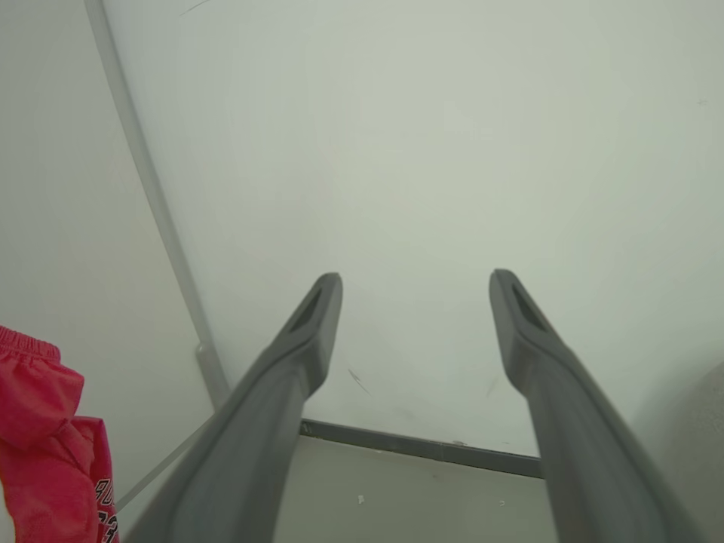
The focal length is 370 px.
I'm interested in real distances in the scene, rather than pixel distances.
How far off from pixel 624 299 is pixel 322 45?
20.42 inches

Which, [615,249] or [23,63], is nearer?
[615,249]

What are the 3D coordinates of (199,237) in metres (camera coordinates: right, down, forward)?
(-0.311, -0.065, 0.754)

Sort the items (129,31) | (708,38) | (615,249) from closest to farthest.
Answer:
(708,38) < (615,249) < (129,31)

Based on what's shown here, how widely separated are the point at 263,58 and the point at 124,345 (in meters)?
0.534

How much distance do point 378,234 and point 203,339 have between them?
1.579 ft

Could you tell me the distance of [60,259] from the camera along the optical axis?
2.000 feet

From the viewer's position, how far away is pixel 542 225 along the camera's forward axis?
0.466 meters

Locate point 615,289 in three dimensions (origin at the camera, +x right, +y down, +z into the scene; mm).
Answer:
(325, 23, 454)

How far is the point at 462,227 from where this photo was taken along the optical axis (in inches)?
20.31

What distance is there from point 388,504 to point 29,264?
26.64 inches

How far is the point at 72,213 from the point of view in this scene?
624mm

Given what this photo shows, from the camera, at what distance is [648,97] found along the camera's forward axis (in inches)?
14.38

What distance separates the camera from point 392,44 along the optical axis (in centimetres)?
46.5

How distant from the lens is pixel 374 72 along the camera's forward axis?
488 millimetres

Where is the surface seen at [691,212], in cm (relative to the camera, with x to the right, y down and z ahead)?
(36.8, -6.7, 38.4)

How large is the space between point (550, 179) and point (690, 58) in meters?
0.174

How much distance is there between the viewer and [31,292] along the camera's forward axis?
1.888 ft

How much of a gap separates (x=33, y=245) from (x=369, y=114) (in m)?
0.526

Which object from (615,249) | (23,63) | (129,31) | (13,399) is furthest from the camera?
(129,31)

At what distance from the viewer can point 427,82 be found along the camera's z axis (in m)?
0.464

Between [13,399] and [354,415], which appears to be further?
[354,415]
